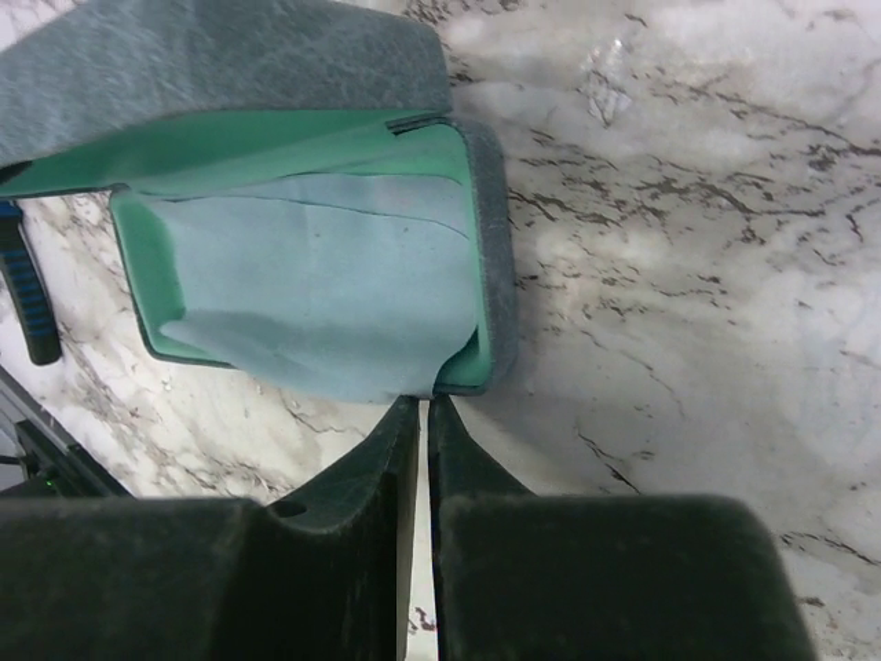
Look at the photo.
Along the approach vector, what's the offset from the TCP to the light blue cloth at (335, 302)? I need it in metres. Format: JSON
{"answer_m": 0.037}
